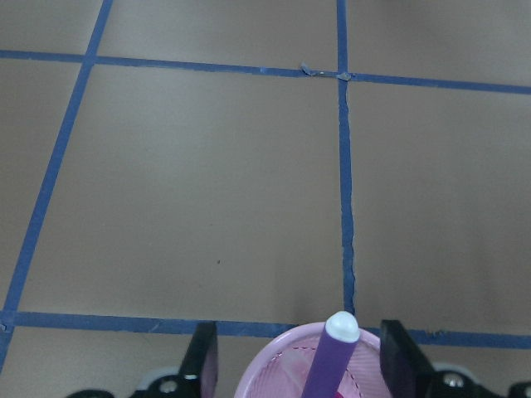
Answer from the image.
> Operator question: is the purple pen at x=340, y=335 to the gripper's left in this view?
No
